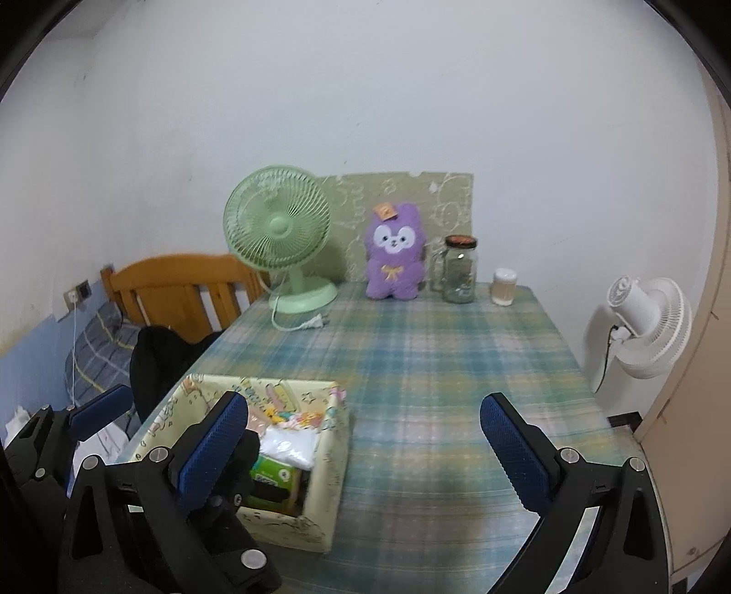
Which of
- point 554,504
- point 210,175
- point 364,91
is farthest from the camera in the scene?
point 210,175

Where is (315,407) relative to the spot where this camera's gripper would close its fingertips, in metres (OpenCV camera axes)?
(-0.053, 0.064, 0.160)

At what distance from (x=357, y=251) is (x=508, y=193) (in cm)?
41.5

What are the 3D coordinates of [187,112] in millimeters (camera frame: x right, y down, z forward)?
(-534, -611, 560)

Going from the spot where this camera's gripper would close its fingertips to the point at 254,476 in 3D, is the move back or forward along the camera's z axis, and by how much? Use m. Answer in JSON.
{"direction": "forward", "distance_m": 0.092}

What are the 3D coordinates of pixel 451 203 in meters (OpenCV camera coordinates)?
(0.210, -0.265, 0.615)

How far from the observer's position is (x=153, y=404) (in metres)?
0.643

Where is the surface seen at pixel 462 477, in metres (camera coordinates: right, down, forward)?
(0.111, 0.181, 0.262)

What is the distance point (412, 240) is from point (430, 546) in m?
0.564

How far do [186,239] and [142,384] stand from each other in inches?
19.28

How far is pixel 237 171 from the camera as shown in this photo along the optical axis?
64.8 centimetres

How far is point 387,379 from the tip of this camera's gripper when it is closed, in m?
0.299

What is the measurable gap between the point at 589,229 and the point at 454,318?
487 mm

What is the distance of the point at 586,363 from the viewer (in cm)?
74.1

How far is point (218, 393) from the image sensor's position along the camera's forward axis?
0.300m

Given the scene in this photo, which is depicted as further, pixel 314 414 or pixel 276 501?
pixel 314 414

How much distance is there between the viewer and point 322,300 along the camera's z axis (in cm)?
65.3

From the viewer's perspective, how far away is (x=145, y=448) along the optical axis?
0.660 ft

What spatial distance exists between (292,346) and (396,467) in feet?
1.009

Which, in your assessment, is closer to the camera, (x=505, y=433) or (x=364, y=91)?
(x=505, y=433)

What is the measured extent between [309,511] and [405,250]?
0.536 meters

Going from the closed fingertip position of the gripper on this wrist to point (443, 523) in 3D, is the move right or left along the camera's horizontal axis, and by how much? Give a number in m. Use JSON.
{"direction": "right", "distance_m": 0.080}

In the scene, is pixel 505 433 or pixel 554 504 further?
pixel 505 433

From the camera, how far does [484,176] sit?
565 mm

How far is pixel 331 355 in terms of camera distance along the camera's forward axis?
483 mm

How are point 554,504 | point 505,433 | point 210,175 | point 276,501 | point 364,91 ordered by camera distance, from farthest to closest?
point 210,175 > point 364,91 > point 276,501 > point 505,433 > point 554,504

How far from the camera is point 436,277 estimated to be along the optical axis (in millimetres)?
712
